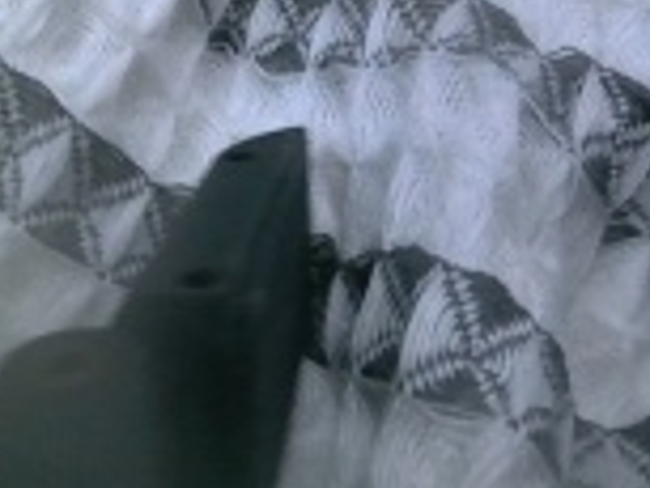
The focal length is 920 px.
Q1. Guess how far the spot at pixel (82, 286) is from the lens. Use inches.
A1. about 3.8 inches

Q2. What distance separates the spot at pixel (494, 95) from the spot at pixel (223, 392), in inches?
A2. about 1.7 inches

Q3. What's the depth to the spot at pixel (223, 392), in inches?
A3. about 2.8 inches

Q4. Could you estimate how far the spot at pixel (537, 171) is from the camera, in inches?
A4. about 3.6 inches

Q5. How far away from the viewer does the spot at pixel (516, 273) sit, in inches?
A5. about 3.4 inches

